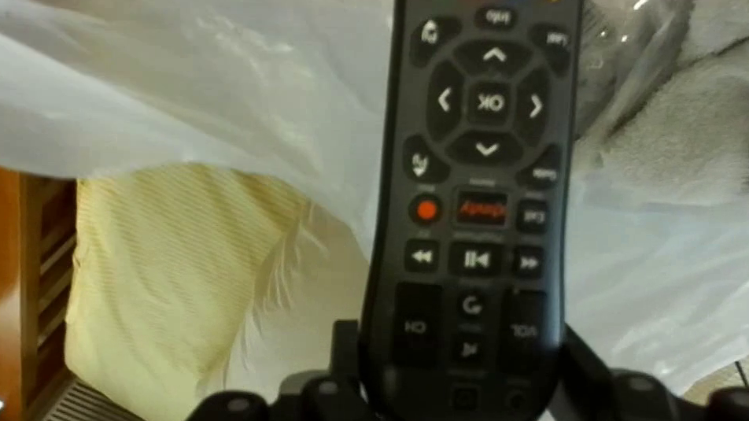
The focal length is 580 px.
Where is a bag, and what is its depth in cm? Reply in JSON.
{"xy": [697, 271], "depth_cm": 29.7}
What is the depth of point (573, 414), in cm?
14.1
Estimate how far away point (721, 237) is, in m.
0.279
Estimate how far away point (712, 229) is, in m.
0.278
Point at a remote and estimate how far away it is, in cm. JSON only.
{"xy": [477, 230], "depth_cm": 13.6}
